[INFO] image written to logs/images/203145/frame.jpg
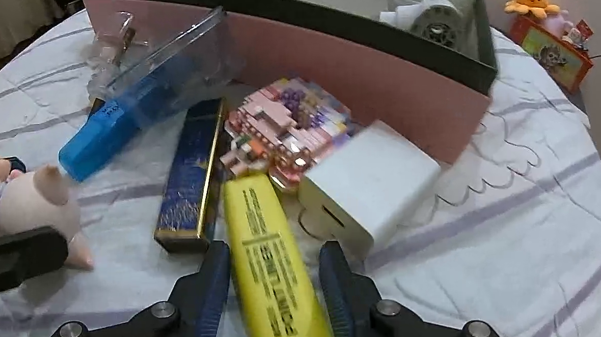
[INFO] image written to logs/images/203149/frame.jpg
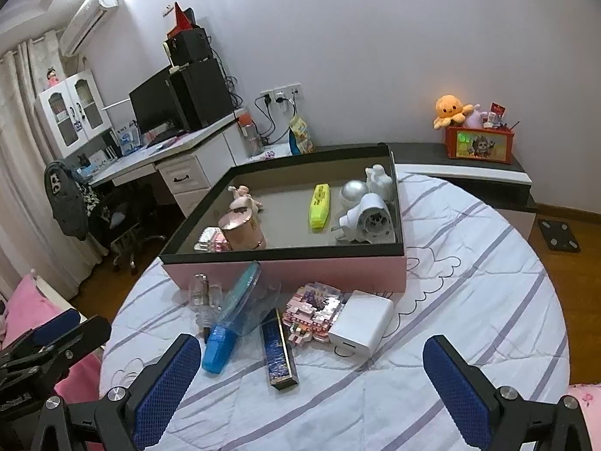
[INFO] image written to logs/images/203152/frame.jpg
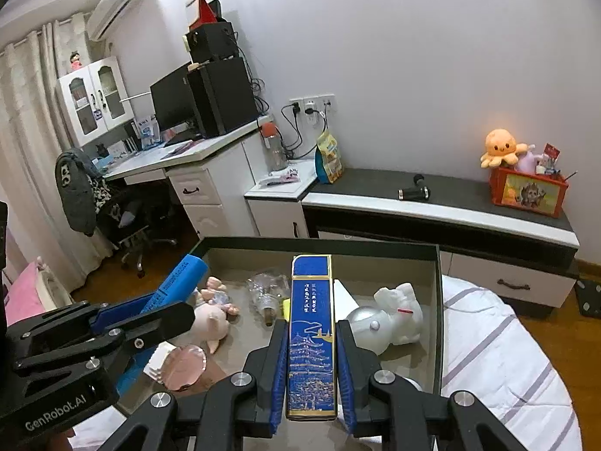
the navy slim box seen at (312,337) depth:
108 mm.
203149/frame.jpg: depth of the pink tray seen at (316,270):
248 mm.
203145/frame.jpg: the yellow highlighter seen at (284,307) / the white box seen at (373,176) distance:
61 mm.
